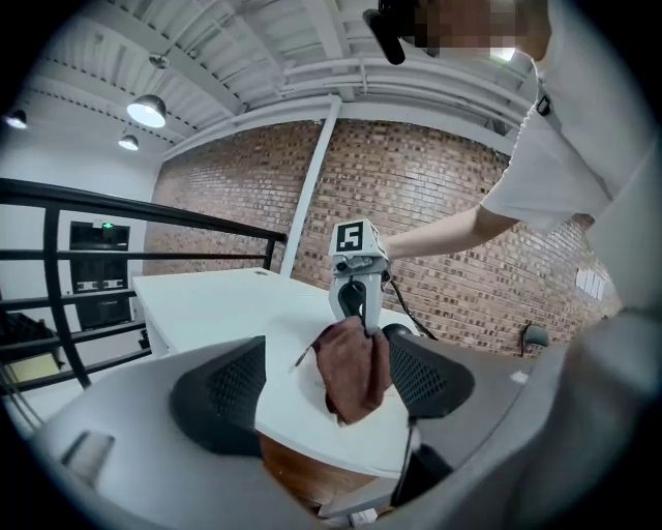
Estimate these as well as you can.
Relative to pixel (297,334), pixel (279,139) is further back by 1.2 meters.
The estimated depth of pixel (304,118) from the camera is 1.4 meters.
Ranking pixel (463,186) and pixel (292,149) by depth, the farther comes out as pixel (292,149).
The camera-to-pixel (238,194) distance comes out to 1.7 meters.
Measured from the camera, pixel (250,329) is 0.3 meters away.
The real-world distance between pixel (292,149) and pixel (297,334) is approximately 1.9 meters.
